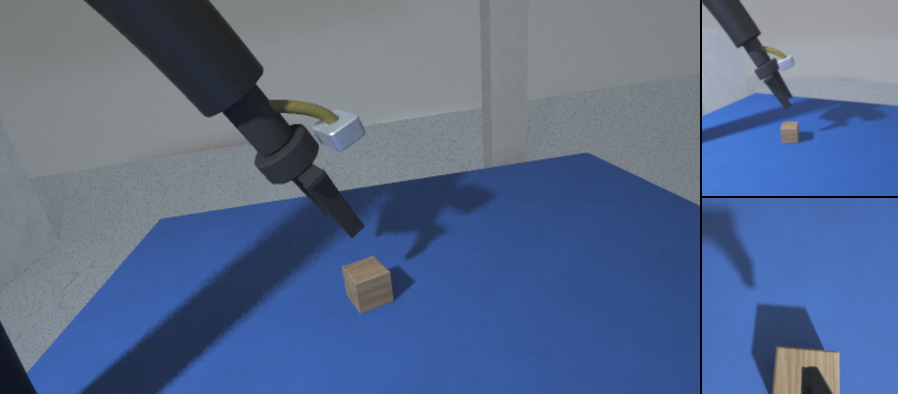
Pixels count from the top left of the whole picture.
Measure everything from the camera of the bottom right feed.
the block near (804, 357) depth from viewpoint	151 mm.
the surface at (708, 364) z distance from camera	185 mm.
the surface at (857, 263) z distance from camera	230 mm.
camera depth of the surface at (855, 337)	204 mm.
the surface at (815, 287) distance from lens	218 mm.
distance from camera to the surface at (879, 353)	201 mm.
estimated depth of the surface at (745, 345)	193 mm.
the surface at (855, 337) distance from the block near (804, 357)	71 mm.
